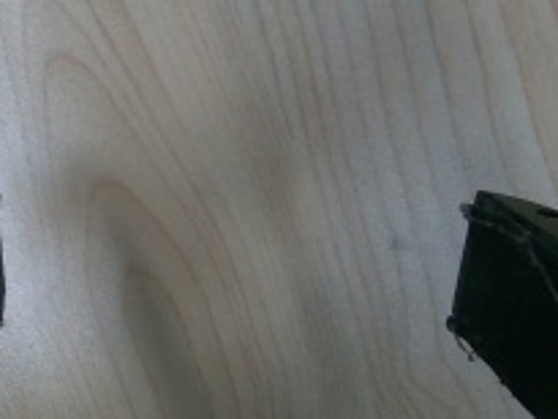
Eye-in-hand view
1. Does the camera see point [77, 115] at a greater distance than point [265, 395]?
No
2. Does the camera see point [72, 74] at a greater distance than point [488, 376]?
No
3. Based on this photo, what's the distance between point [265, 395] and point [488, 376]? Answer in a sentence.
Going straight from point [265, 395] to point [488, 376] covers 5.7 centimetres.
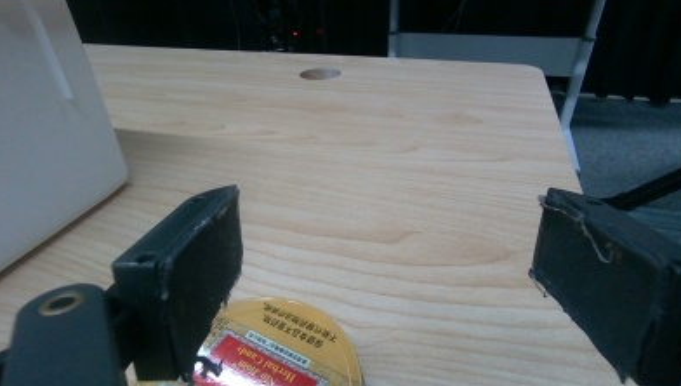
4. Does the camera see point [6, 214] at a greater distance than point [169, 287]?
Yes
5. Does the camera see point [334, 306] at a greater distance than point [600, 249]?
Yes
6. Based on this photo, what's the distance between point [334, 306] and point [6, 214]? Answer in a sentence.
Going straight from point [334, 306] to point [6, 214] covers 16.7 centimetres.
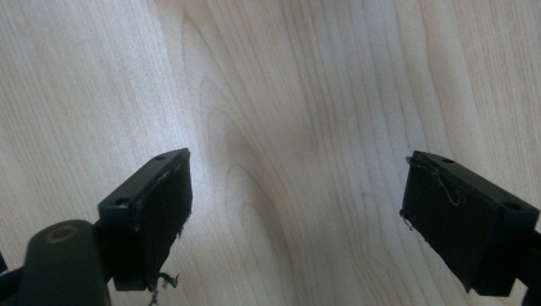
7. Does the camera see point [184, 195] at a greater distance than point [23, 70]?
No
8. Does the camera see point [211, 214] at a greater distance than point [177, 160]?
Yes
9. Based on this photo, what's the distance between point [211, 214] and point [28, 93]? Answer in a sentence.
Going straight from point [211, 214] to point [28, 93] covers 10.6 centimetres.
